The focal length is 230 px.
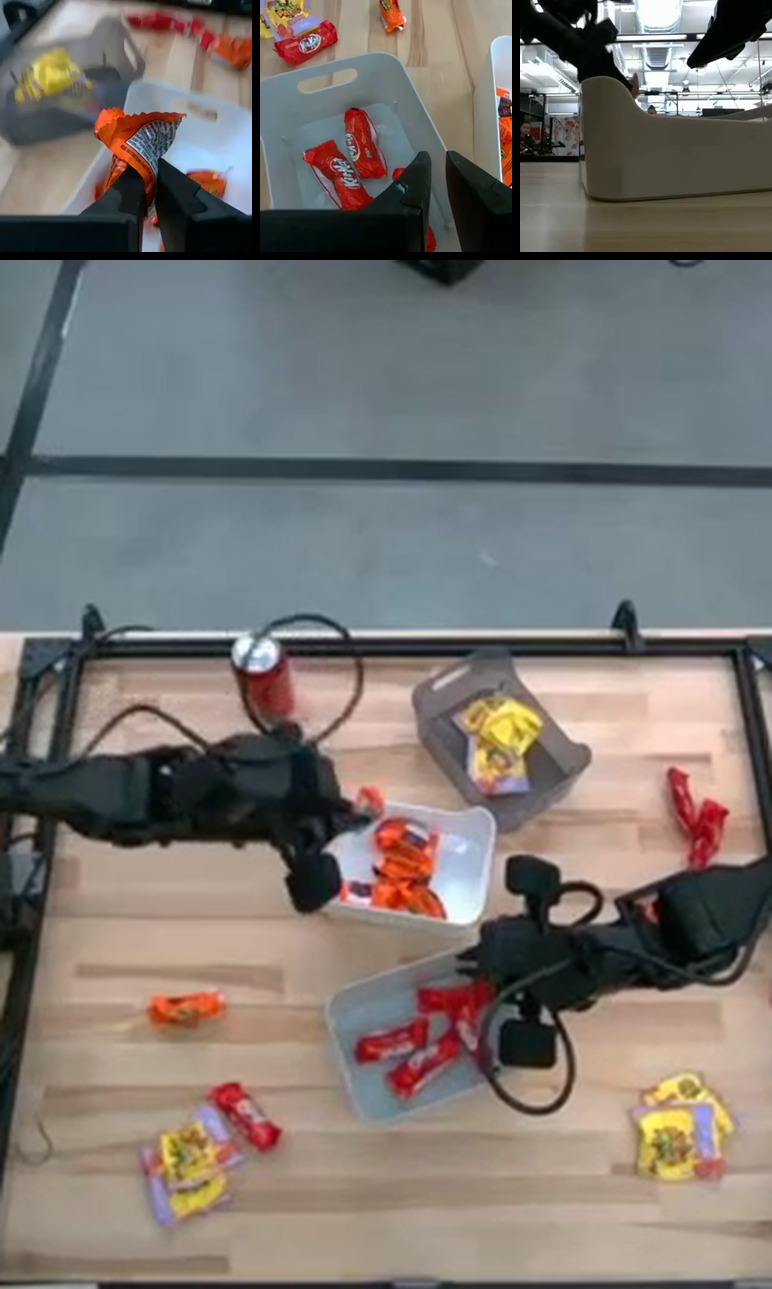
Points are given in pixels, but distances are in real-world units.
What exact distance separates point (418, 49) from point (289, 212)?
0.33m

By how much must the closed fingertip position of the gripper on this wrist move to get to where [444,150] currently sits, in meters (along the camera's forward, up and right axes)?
(0.068, -0.001, 0.018)

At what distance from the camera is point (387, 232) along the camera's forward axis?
0.118 ft

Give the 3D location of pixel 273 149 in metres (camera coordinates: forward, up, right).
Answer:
(0.220, -0.021, -0.098)

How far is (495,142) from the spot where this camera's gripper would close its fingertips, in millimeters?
100

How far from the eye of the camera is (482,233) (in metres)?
0.06

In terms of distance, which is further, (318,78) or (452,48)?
(452,48)

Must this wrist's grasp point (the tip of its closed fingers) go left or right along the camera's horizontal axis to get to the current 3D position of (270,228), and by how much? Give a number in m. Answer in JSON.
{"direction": "left", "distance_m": 0.045}

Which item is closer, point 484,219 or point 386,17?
point 484,219

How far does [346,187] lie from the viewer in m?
0.22

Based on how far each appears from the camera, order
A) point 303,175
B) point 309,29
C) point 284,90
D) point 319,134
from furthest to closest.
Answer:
point 309,29 > point 319,134 > point 303,175 > point 284,90

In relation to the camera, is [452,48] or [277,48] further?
[452,48]

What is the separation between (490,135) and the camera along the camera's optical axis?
198 mm

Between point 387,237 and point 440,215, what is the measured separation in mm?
206

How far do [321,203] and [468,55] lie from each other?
274mm

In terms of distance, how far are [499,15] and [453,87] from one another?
7.40 inches

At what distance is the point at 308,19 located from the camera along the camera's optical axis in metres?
0.34

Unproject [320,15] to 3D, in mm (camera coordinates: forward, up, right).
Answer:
(366, 170, -98)

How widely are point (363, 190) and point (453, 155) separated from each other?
0.489 feet

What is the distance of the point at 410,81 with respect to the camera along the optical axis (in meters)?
0.20

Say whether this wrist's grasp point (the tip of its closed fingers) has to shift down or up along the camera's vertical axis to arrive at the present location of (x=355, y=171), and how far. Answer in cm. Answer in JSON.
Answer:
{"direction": "down", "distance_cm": 2.9}

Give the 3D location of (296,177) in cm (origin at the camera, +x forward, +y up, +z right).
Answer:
(24.7, -5.2, -8.8)

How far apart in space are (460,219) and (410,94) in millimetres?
147

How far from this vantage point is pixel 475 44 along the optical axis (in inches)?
13.25

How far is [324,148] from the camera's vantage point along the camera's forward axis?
0.25 metres

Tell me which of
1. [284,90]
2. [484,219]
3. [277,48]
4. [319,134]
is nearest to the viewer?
[484,219]

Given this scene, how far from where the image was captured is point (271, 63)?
1.057 feet
